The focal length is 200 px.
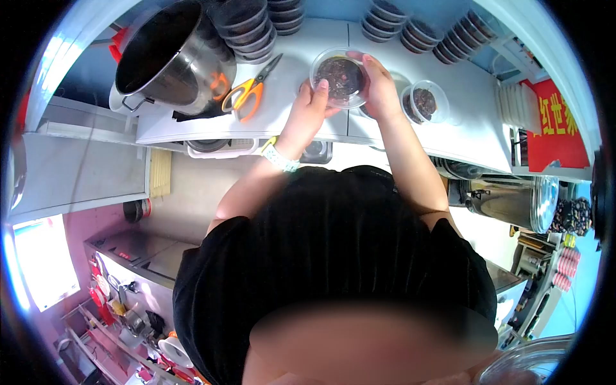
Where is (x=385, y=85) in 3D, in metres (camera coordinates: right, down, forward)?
(0.128, -0.177, 0.269)

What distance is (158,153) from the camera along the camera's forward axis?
118.0 centimetres

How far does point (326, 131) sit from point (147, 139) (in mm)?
588

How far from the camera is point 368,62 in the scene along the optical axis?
0.863 ft

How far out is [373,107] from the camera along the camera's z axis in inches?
11.91

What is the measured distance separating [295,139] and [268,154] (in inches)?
1.99

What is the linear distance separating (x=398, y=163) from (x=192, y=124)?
53.7 centimetres

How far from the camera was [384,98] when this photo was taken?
10.84 inches

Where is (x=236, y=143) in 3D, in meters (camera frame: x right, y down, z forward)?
(-0.338, -0.244, 0.882)

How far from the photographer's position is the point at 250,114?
452mm

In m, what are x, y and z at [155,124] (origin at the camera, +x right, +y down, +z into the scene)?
(-0.482, -0.224, 0.464)

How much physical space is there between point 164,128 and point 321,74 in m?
0.50

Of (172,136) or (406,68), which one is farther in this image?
(172,136)

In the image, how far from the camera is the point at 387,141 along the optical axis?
326 millimetres

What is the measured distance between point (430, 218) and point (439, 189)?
64mm

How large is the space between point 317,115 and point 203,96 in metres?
0.35

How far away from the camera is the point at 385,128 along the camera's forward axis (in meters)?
0.31

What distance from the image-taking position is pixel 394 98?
275mm

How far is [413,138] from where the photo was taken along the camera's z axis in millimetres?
294
